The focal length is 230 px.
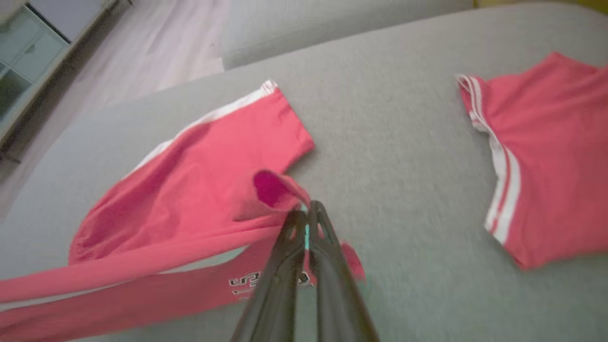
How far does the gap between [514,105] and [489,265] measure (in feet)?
0.477

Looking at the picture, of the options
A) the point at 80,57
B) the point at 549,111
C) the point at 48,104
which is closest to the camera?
the point at 549,111

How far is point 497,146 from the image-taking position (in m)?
0.199

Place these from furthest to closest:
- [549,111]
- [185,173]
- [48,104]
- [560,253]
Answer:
1. [48,104]
2. [185,173]
3. [549,111]
4. [560,253]

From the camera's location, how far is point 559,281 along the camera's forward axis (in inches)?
6.31

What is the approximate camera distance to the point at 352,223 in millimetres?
217

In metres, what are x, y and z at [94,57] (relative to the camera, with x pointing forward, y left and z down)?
(1.832, 1.730, -1.095)

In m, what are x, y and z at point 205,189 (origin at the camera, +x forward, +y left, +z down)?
(0.270, 0.114, -0.001)

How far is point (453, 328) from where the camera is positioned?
0.554ft

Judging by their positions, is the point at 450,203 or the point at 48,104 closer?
the point at 450,203

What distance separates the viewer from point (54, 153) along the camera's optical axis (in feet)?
1.601

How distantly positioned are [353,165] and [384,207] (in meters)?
0.055

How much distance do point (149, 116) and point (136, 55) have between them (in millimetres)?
1650

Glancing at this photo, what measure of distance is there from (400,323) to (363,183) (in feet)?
0.400

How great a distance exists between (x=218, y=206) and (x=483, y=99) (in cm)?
28.5

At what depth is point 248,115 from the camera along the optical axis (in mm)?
306

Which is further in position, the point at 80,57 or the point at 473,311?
the point at 80,57

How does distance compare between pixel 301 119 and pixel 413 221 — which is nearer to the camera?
pixel 413 221

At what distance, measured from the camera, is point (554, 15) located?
0.928 ft

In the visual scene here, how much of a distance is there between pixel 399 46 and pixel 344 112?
140mm

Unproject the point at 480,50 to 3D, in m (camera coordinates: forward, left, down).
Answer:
(0.272, -0.213, -0.168)

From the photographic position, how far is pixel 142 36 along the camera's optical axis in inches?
66.39

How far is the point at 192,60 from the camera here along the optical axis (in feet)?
4.177
